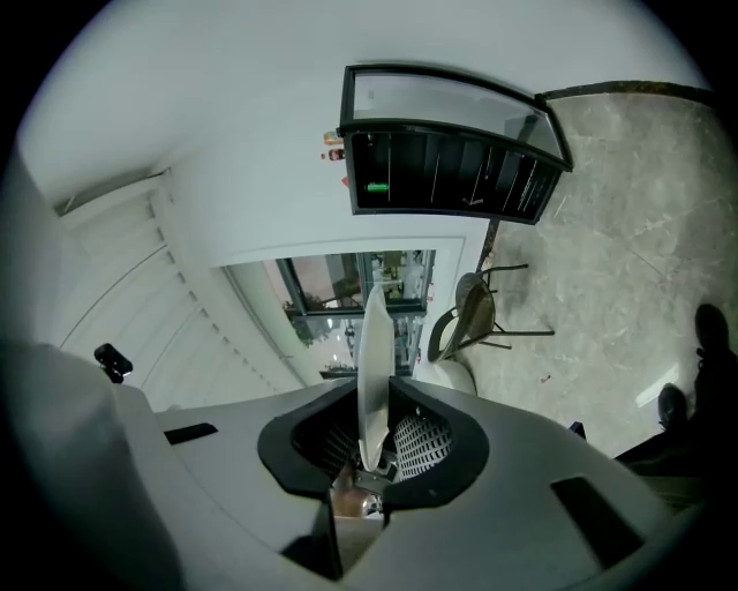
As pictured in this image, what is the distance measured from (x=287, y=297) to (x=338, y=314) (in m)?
0.635

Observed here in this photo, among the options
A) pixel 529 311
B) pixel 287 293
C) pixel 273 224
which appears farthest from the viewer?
pixel 287 293

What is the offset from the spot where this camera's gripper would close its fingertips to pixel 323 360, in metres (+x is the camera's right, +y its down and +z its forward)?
(-0.885, 1.096, 2.629)

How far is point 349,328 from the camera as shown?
7.266 feet

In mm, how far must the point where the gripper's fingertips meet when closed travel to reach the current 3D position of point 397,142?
1020

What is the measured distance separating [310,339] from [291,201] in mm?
1922

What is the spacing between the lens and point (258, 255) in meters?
1.258

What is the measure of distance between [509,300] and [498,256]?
34.0 cm

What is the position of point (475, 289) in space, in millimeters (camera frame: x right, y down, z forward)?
(473, -13, 772)

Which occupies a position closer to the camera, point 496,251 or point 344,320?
point 496,251

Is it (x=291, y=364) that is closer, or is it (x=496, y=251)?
(x=496, y=251)

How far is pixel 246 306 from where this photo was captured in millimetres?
1862

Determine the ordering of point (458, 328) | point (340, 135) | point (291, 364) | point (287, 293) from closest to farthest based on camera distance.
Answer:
point (340, 135), point (458, 328), point (287, 293), point (291, 364)

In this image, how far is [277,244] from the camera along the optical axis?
119.6 cm

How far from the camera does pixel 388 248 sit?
1243mm

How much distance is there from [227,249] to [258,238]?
37.0 centimetres

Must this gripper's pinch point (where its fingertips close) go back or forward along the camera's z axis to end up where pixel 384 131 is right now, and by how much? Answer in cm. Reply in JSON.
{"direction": "forward", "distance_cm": 37.1}

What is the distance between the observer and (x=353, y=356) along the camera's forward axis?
2.657 metres

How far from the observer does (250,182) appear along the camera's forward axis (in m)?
0.874

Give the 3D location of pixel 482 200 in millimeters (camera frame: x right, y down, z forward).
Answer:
(529, -459, 739)

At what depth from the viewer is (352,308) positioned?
205.4 centimetres

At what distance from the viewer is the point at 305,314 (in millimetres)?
2027

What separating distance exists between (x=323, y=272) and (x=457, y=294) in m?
1.294

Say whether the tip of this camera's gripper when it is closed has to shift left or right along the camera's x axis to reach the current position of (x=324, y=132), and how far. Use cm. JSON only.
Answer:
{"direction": "left", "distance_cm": 26.8}

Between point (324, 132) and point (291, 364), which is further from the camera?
point (291, 364)

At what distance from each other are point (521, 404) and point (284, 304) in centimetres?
244.6

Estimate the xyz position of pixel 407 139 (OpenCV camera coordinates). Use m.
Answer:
(0.154, -0.771, 0.708)
